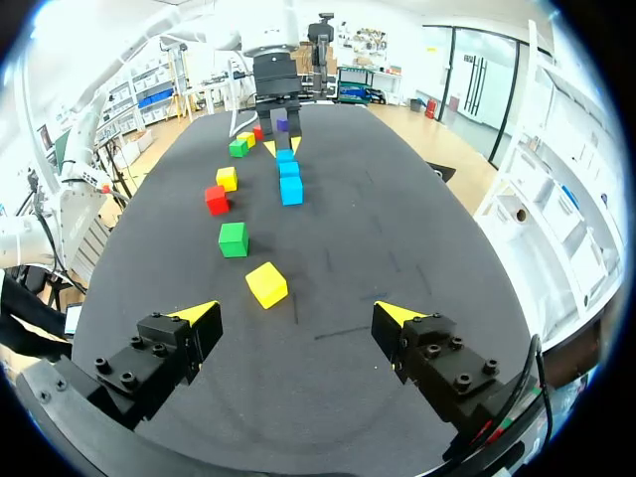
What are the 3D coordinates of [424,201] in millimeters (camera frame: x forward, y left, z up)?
(323, -210, 53)

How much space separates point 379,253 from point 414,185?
0.636ft

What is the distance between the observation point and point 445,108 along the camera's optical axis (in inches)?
122.34

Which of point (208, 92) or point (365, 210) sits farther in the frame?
point (208, 92)

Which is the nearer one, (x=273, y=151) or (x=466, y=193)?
(x=273, y=151)

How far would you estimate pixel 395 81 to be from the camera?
348.4 cm

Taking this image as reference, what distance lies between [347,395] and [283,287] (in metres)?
0.123

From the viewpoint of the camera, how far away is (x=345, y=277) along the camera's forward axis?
231 mm

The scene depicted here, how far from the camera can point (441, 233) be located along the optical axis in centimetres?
27.5

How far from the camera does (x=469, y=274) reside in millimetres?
223

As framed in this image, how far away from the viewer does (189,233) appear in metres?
0.276

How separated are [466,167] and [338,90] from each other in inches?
105.01

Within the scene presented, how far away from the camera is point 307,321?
197mm

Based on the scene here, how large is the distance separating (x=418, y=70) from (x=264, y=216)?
522.9cm

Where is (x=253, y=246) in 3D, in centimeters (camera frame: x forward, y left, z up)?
(26.1, 6.4, -1.9)

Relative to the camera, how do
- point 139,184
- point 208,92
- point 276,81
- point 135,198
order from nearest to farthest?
point 276,81 → point 135,198 → point 139,184 → point 208,92

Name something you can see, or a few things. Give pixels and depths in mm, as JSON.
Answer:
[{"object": "lone green cube", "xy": [234, 238], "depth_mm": 230}, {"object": "lone yellow cube", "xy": [266, 285], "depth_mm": 191}]

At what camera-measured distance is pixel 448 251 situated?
0.822ft
